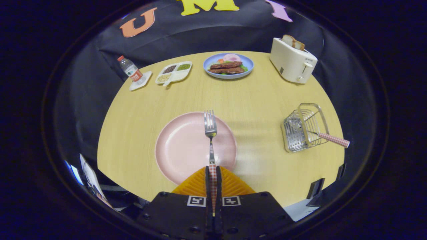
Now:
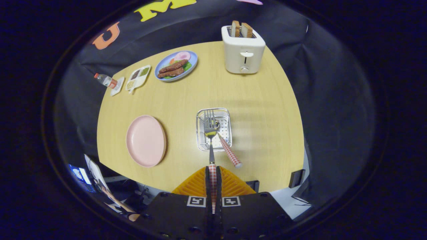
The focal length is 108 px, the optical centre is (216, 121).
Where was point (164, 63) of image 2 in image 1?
[211, 61]
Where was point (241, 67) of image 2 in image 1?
[299, 76]
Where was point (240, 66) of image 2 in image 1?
[298, 75]
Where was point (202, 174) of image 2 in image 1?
on the gripper
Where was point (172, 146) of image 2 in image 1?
[241, 157]
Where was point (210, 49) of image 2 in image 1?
[256, 57]
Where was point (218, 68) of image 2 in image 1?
[273, 75]
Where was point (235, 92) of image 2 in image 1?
[296, 98]
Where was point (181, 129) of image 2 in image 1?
[253, 134]
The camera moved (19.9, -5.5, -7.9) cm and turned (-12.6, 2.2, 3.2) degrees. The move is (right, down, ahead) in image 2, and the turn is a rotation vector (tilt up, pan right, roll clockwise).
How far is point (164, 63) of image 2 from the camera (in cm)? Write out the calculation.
Match in image 1: (211, 61)
Lens distortion: too large to triangulate
Depth by eye ≈ 40.5 cm
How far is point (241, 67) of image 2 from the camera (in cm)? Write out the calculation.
Match in image 1: (299, 76)
Lens distortion: too large to triangulate
Depth by eye ≈ 31.5 cm
